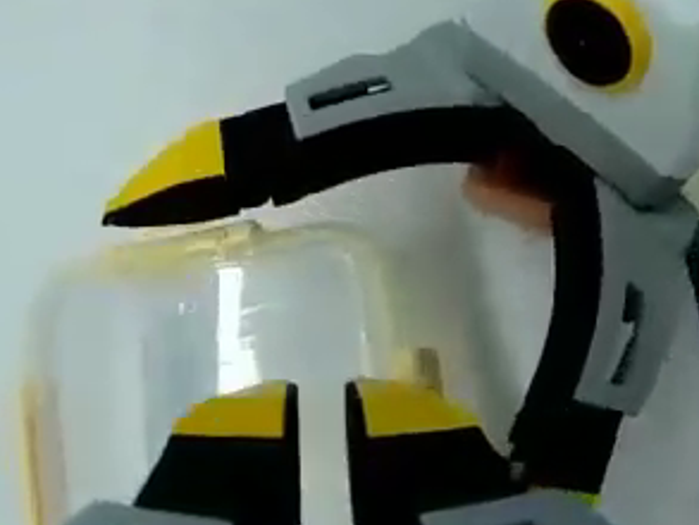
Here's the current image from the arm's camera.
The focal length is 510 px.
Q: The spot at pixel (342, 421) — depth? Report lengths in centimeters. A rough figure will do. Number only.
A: 21
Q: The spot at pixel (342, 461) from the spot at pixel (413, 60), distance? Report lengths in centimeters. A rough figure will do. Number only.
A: 16
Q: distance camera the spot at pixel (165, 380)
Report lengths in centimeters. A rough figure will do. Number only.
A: 23
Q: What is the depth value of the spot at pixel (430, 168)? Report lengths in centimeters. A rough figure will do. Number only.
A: 23
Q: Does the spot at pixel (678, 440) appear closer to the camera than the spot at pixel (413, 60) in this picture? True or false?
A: False.
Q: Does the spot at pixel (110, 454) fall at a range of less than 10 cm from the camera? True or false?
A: False.
